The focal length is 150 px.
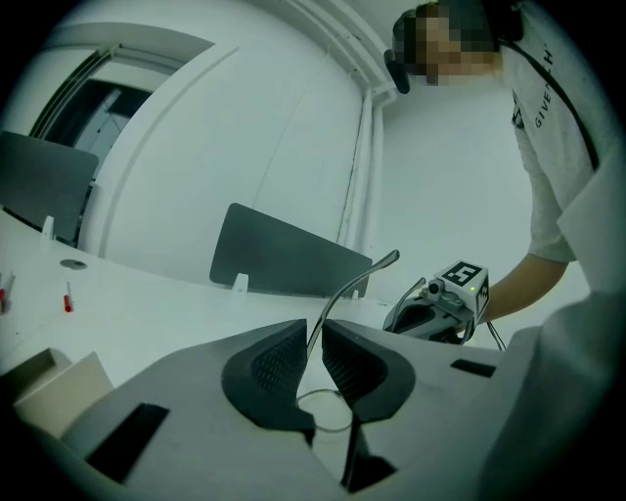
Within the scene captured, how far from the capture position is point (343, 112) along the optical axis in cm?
89.1

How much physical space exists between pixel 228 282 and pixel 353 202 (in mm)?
778

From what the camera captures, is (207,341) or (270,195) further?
(270,195)

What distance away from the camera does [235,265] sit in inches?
16.19

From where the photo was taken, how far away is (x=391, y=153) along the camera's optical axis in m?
1.11

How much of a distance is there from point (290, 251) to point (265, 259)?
10.0 centimetres

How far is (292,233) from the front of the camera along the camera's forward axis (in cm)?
53.0

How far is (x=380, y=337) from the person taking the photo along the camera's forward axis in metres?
0.07

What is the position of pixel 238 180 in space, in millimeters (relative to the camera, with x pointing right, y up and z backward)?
(-293, 263, -507)

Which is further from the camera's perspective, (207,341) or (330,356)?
(207,341)

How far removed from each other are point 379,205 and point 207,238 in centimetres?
106.9

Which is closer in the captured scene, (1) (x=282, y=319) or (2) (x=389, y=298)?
(1) (x=282, y=319)

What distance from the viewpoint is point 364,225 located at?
39.96 inches

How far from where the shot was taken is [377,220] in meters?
1.00

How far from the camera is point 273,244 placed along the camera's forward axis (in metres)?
0.48

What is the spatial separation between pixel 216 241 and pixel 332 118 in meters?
1.03

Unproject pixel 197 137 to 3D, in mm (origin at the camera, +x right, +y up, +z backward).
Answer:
(-431, 410, -382)
